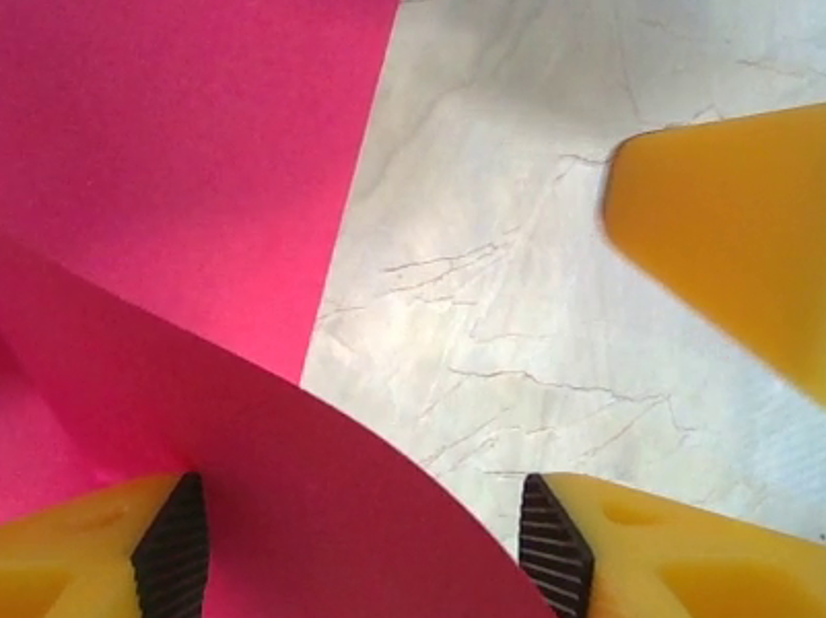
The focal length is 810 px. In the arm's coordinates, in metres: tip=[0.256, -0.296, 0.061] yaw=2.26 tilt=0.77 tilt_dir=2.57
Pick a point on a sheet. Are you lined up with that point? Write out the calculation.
Sheet: at (79, 23)
Where the gripper would land, going straight down: (169, 393)
Offset right in the image ≈ -0.010 m
Offset up in the image ≈ 0.055 m
Image right, in the arm's axes = (cos(yaw), sin(yaw)) = (cos(2.26), sin(2.26)) = (-0.636, 0.772)
Image up, in the arm's axes = (-sin(yaw), cos(yaw)) = (-0.772, -0.636)
Move = offset right × image right + offset up × image up = -0.010 × (-0.636, 0.772) + 0.055 × (-0.772, -0.636) = (-0.036, -0.043) m
Goal = tip + move = (0.256, -0.296) + (-0.036, -0.043) = (0.220, -0.339) m
Distance to move = √((-0.036)² + (-0.043)²) = 0.056 m
Lined up (within 0.02 m)? 0.056 ≥ 0.02, so no
